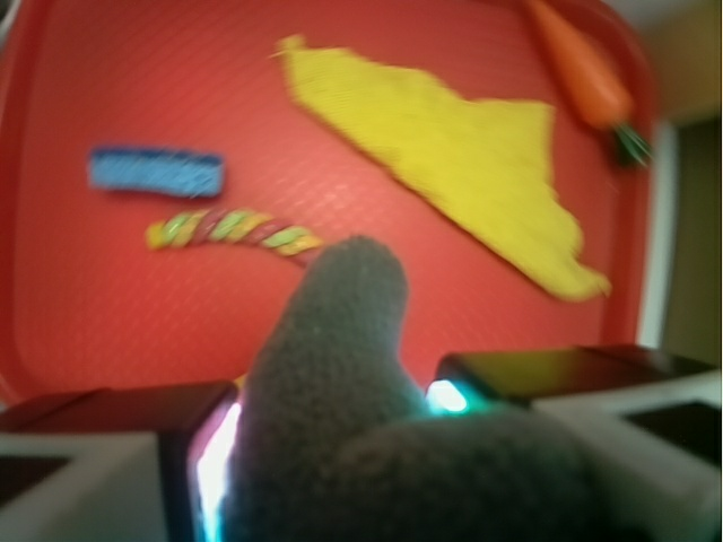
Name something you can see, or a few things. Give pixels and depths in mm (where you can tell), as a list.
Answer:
- tray (137, 305): 206 mm
- gray plush (339, 383)

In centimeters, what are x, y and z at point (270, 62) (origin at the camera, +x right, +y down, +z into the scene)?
(-4.1, -12.0, 20.3)

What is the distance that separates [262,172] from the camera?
20.8 cm

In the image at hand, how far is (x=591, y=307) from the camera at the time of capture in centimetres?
23.6

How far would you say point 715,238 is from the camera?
225mm

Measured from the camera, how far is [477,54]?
0.216 metres

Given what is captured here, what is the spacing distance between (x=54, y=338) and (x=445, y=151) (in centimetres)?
24.8

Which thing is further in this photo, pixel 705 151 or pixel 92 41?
pixel 705 151

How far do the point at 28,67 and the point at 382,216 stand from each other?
0.718ft

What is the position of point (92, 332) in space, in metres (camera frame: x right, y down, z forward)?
(-0.143, 0.032, 0.205)

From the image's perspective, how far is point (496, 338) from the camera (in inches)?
9.05

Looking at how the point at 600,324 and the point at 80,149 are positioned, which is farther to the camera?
the point at 600,324

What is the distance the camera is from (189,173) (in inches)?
7.14

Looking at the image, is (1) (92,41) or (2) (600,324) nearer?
(1) (92,41)

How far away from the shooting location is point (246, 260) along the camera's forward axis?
21.0cm

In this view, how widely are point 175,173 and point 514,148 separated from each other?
191mm

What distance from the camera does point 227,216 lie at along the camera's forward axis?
20.0cm

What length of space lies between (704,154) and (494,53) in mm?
170
